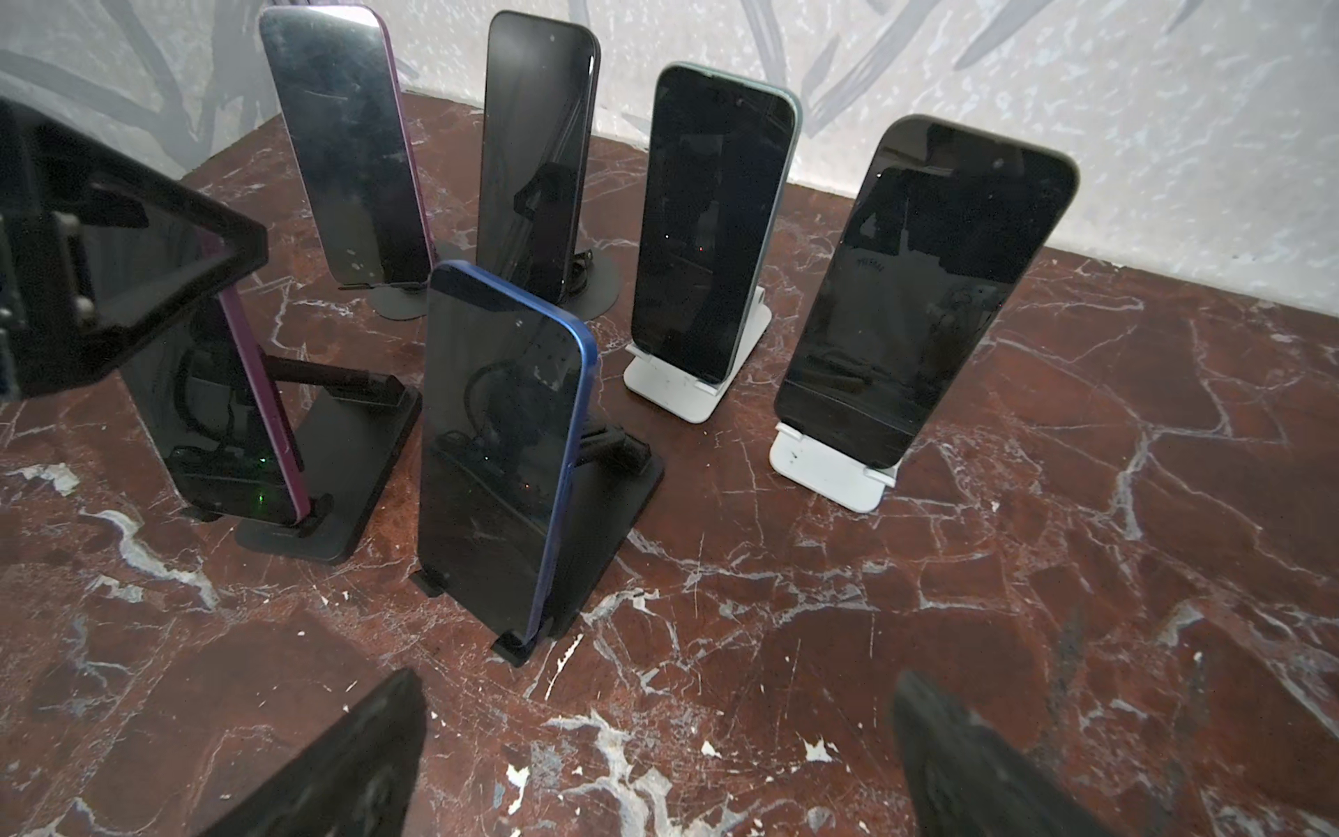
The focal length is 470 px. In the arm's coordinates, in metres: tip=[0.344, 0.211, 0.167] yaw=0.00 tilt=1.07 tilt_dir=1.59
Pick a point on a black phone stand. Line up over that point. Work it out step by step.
Black phone stand: pixel (616, 478)
Spot straight below the gripper: (673, 739)
Offset right in the picture ≈ -0.032 m
Offset up in the picture ≈ 0.124 m
Picture right, in the arm's axes = (cos(yaw), sin(yaw)) = (cos(0.00), sin(0.00)) = (1.000, 0.000)
Picture up, in the arm's axes = (-sin(yaw), cos(yaw)) = (0.000, 1.000)
Move = offset right × picture right + offset up × picture up = -0.032 × (1.000, 0.000) + 0.124 × (0.000, 1.000) = (-0.032, 0.124) m
Target = tip + move = (0.344, 0.211) + (-0.032, 0.124) = (0.312, 0.335) m
Length of the move = √((-0.032)² + 0.124²) = 0.128 m
Lined up already (within 0.02 m)? 0.128 ≥ 0.02, so no
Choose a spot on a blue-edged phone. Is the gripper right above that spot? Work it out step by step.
Blue-edged phone: pixel (513, 358)
Spot straight below the gripper: (673, 739)
Offset right in the picture ≈ -0.050 m
Offset up in the picture ≈ 0.096 m
Picture right, in the arm's axes = (cos(yaw), sin(yaw)) = (cos(0.00), sin(0.00)) = (1.000, 0.000)
Picture up, in the arm's axes = (-sin(yaw), cos(yaw)) = (0.000, 1.000)
Move = offset right × picture right + offset up × picture up = -0.050 × (1.000, 0.000) + 0.096 × (0.000, 1.000) = (-0.050, 0.096) m
Target = tip + move = (0.344, 0.211) + (-0.050, 0.096) = (0.294, 0.307) m
Length of the move = √((-0.050)² + 0.096²) = 0.108 m
Lined up (within 0.02 m)? 0.108 ≥ 0.02, so no
